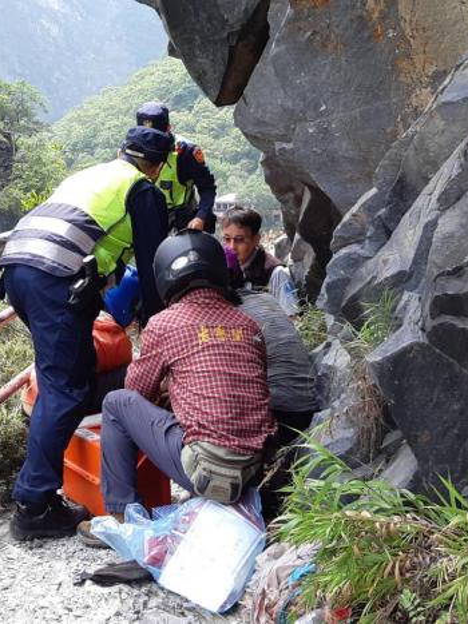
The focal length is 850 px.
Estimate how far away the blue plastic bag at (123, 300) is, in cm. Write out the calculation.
Opposite edges: (129, 265), (118, 324)
True size ≈ 29.8 cm
Size in pixels = √((129 − 118)² + (324 − 265)²) = 60 px
Depth = focal length × true size ÷ size in pixels = 850 × 29.8 ÷ 60 = 422.2 cm
